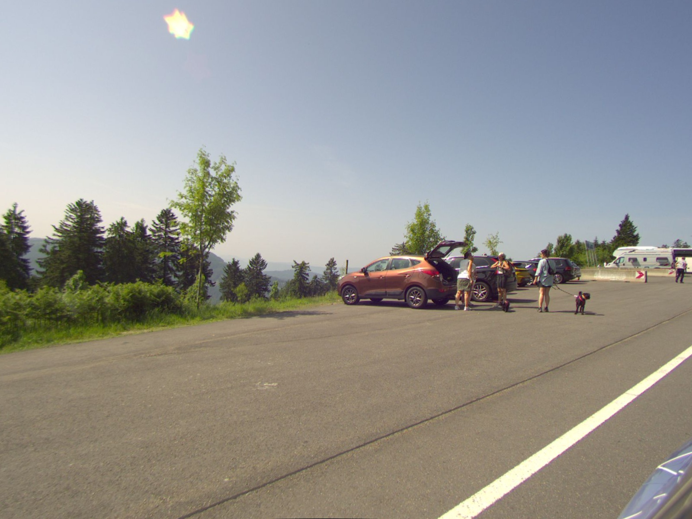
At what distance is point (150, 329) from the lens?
9.93 metres

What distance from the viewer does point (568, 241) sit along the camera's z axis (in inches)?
2053

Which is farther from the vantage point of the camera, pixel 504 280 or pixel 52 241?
pixel 52 241

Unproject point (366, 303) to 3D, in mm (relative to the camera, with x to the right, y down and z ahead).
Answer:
(731, 1489, 15213)

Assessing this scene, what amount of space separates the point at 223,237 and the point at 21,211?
7740cm

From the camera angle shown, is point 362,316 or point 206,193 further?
point 206,193

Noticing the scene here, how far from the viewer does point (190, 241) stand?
12.2m

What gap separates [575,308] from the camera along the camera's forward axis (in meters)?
13.2

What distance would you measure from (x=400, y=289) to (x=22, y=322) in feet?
32.6

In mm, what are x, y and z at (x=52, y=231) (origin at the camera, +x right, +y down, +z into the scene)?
(-51425, -4771, 72947)

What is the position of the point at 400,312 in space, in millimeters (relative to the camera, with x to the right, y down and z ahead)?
(1537, 1437, 12263)

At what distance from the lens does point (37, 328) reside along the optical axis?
9.00 meters

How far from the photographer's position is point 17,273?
70957 millimetres

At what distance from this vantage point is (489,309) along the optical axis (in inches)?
499

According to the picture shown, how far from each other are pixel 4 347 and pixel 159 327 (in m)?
3.19

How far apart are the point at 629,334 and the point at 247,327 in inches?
306

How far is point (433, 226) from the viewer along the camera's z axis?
2622 centimetres

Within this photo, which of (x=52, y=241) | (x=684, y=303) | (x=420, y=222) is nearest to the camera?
(x=684, y=303)

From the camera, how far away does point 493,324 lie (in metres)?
9.94

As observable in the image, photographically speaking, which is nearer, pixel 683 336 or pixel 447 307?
pixel 683 336

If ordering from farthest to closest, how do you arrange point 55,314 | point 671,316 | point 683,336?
point 671,316 > point 55,314 > point 683,336

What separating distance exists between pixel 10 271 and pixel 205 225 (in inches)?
2706

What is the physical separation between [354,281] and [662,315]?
28.4ft
